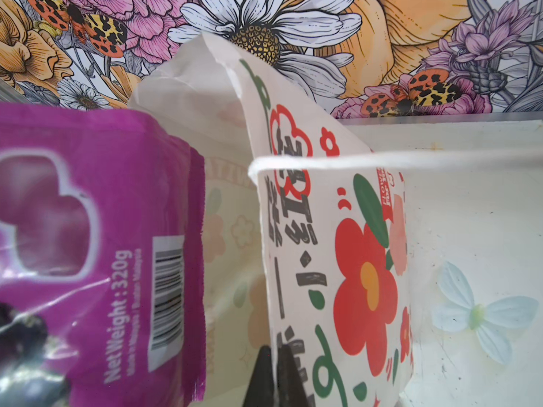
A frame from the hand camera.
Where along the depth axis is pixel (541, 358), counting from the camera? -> The depth of pixel (541, 358) is 10.3 inches.
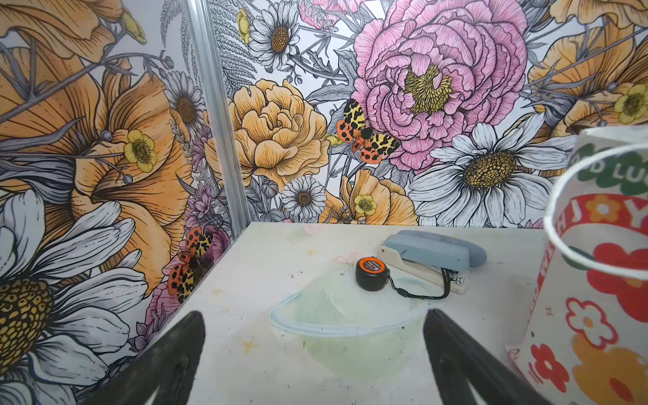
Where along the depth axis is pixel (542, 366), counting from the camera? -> The depth of pixel (542, 366) is 8.5 inches.
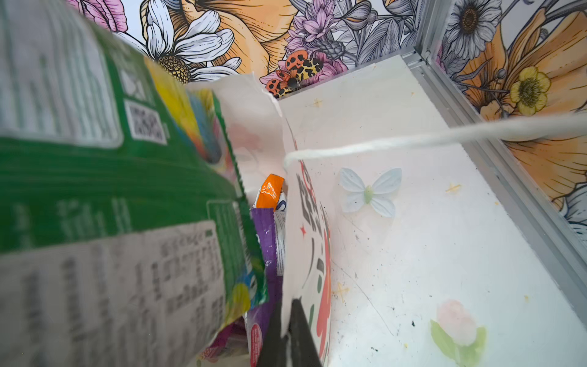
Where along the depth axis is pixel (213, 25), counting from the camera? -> The depth of pixel (213, 25) is 15.3 inches.
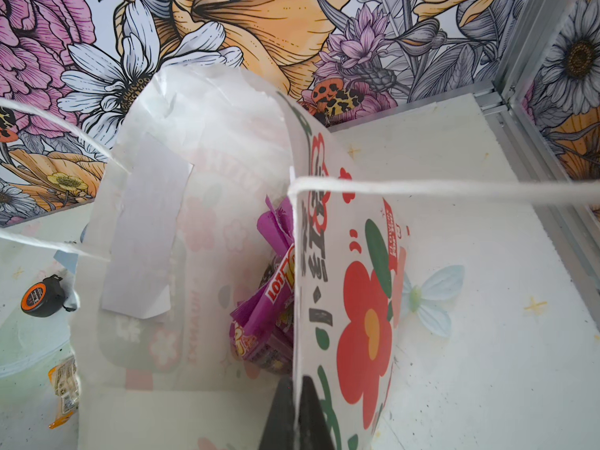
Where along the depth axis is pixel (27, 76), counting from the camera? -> The depth of pixel (27, 76) is 14.8 inches.
